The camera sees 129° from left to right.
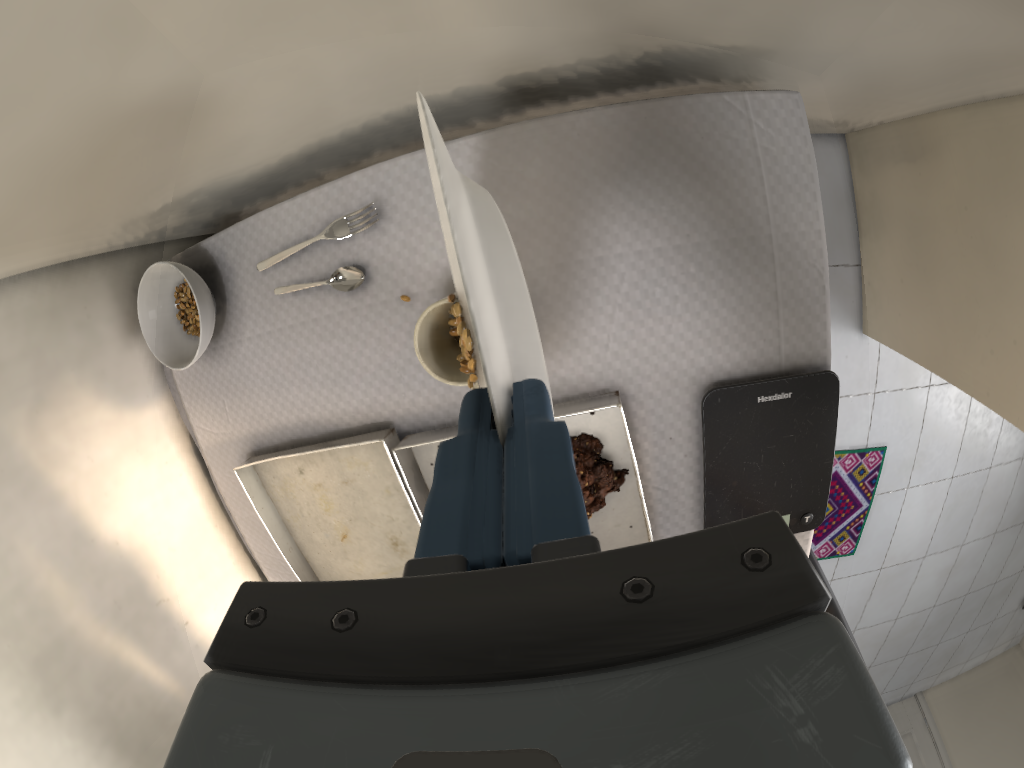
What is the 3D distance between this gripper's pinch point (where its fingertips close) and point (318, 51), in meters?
0.301

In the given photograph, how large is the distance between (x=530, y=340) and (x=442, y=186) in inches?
2.65

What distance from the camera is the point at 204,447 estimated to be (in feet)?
2.090

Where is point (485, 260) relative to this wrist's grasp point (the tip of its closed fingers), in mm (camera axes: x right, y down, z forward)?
(-9, -55, 1)

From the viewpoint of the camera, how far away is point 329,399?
55.2 centimetres

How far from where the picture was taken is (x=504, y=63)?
0.362m

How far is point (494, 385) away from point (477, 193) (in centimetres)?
10.2

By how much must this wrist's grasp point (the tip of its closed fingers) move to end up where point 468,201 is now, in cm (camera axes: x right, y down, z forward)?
(-1.6, -8.2, 1.1)

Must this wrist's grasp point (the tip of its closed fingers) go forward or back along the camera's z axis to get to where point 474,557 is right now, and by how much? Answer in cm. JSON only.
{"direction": "back", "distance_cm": 7.2}

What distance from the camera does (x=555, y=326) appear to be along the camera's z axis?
0.469 m

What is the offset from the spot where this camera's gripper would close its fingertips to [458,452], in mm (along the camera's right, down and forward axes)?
(-13, 5, -40)

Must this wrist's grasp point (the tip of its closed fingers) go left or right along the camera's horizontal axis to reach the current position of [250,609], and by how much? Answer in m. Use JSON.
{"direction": "left", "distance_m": 0.044}

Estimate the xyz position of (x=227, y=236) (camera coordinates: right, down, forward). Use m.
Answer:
(-0.375, -0.194, 0.497)

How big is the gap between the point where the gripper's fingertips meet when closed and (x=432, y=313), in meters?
0.277

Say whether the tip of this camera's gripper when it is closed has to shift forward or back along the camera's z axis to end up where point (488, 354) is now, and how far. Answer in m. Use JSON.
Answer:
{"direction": "back", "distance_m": 0.037}

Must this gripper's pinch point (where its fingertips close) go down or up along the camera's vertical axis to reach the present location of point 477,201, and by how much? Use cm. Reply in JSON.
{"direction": "up", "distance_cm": 8.5}

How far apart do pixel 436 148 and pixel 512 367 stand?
0.076 meters

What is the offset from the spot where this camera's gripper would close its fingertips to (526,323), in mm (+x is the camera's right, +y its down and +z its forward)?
(6, -34, 11)

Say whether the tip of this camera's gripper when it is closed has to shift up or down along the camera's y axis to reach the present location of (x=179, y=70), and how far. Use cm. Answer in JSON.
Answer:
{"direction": "up", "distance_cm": 21.4}

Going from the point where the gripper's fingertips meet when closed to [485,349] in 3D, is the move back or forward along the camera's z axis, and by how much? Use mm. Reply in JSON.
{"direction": "back", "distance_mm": 38}
